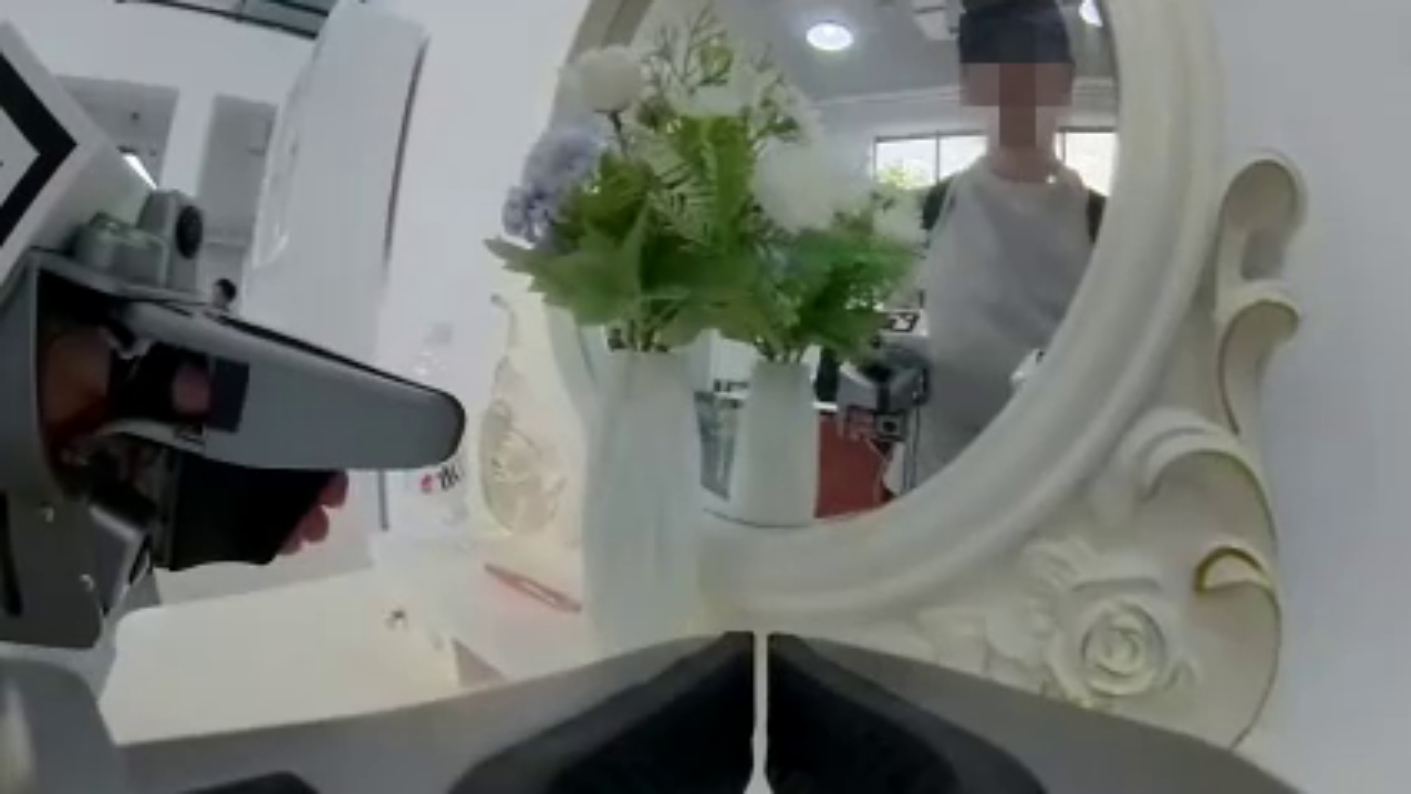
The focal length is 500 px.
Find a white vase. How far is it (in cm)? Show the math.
Position in the image: (635, 480)
Endpoints: (585, 501), (698, 501)
Size in pixels = 698 - 585 = 113 px
Actual size ≈ 6.4 cm
Depth = focal length × actual size / size in pixels = 500 × 6.4 / 113 = 28.3 cm
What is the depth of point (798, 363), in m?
0.399
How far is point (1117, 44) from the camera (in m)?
0.190
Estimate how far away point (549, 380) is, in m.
0.420
